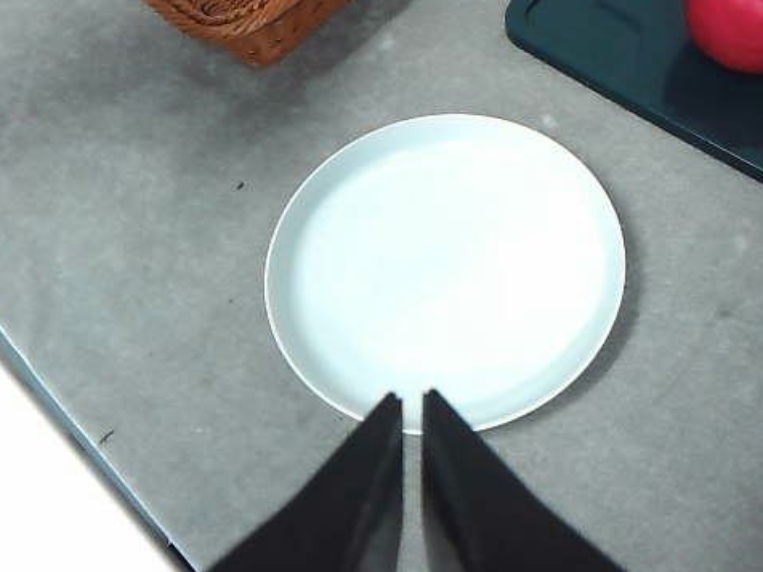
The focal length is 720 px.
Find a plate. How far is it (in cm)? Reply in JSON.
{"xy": [448, 255], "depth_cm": 38.8}
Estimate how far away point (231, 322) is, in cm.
39.2
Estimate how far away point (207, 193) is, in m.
0.44
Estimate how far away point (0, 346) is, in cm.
41.4
